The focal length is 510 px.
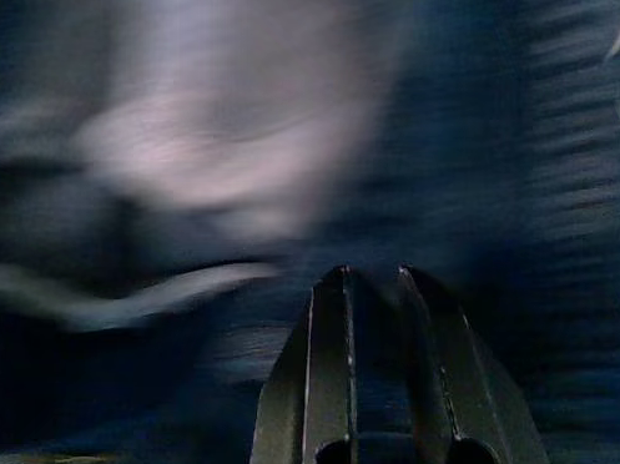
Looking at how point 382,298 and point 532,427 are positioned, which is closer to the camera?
point 532,427

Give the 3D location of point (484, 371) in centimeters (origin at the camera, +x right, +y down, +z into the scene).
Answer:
(2.5, 2.0, 7.0)

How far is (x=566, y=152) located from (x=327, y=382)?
74 millimetres

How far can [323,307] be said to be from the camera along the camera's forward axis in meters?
0.08

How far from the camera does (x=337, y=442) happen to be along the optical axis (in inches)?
2.52

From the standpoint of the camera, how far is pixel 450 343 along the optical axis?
0.07 meters

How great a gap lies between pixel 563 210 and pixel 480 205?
16 millimetres

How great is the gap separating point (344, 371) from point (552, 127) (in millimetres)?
74

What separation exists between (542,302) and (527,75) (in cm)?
5.1

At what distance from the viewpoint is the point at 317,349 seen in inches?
2.82

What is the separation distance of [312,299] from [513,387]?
0.114 feet

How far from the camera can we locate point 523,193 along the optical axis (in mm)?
100

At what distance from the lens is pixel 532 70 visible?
0.11m

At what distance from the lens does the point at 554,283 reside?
95 millimetres

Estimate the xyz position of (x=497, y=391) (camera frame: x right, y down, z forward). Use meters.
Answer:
(0.026, 0.022, 0.068)

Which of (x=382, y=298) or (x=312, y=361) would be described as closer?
(x=312, y=361)

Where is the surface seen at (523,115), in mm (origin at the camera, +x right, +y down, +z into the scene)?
(47, -25, 106)

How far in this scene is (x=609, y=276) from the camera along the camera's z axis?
9.5cm

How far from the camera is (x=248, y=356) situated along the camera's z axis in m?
0.10

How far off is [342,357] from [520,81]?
3.06 inches
